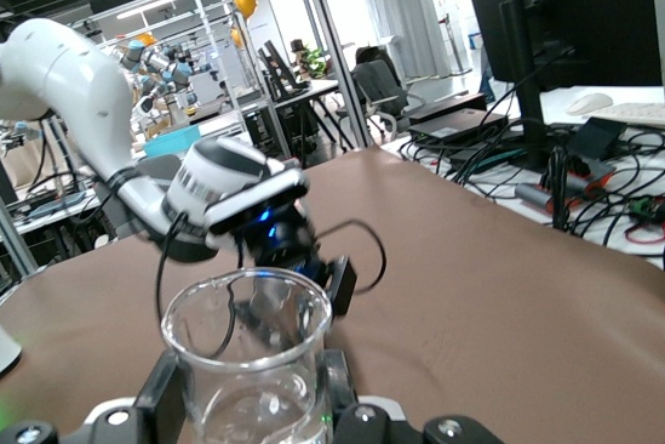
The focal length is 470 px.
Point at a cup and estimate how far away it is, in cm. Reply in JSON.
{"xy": [244, 330], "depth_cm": 17.0}
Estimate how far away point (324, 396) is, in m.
0.143
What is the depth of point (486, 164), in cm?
101.2
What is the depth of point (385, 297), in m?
0.680
